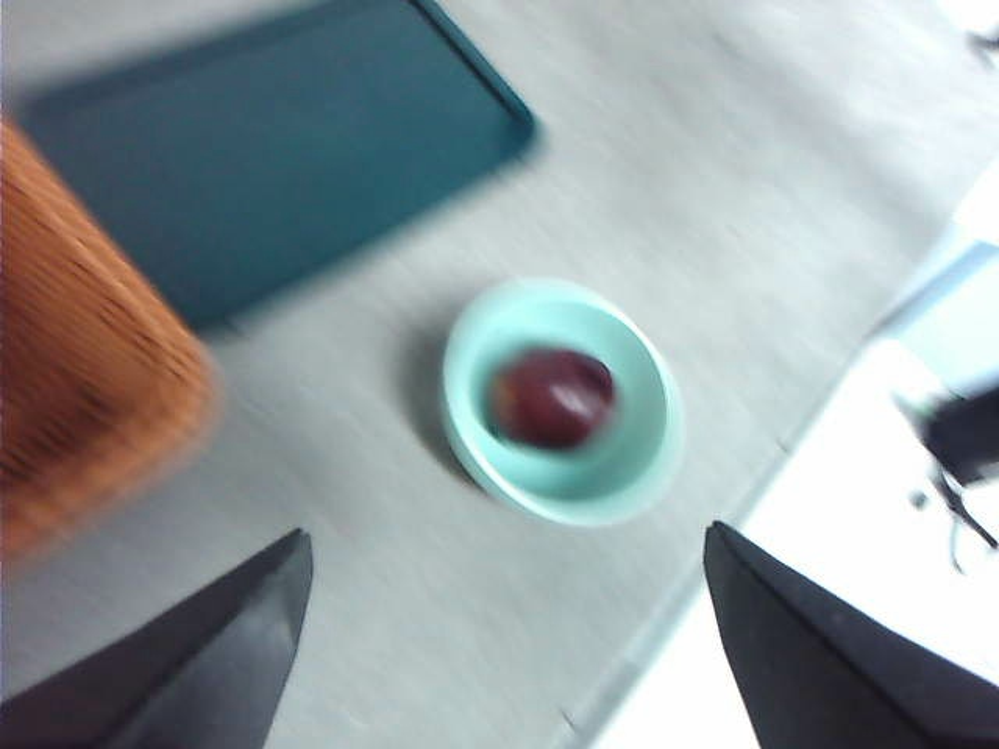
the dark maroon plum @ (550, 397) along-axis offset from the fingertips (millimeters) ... 206
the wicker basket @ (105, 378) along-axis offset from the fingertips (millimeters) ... 169
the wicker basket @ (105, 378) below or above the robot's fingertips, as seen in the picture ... above
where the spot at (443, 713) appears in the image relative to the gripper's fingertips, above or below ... below
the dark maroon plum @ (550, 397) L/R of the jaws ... right
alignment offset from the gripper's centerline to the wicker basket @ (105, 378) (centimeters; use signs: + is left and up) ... 17, -3
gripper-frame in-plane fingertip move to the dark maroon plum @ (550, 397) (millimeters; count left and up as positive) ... -17, -56
